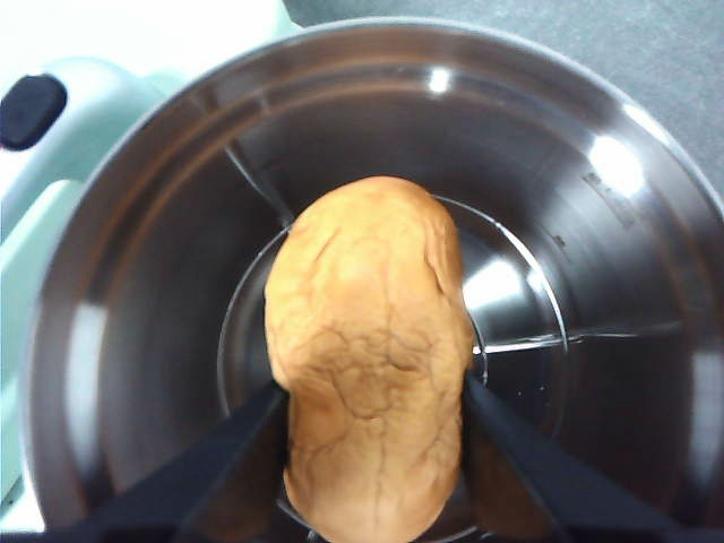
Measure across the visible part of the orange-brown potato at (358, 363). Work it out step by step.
True size ≈ 4.4 cm
Edge pixels: (272, 375), (472, 349)
Apparent size = √((472 - 272)² + (375 - 349)²) = 202 px
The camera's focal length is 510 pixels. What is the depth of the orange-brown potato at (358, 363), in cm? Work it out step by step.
Distance = focal length × true size / apparent size = 510 × 4.4 / 202 = 11.1 cm
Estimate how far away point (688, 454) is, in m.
0.114
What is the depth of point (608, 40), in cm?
26.1
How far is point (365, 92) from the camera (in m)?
0.130
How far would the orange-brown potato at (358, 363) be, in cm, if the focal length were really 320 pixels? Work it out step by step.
Distance = focal length × true size / apparent size = 320 × 4.4 / 202 = 7.0 cm
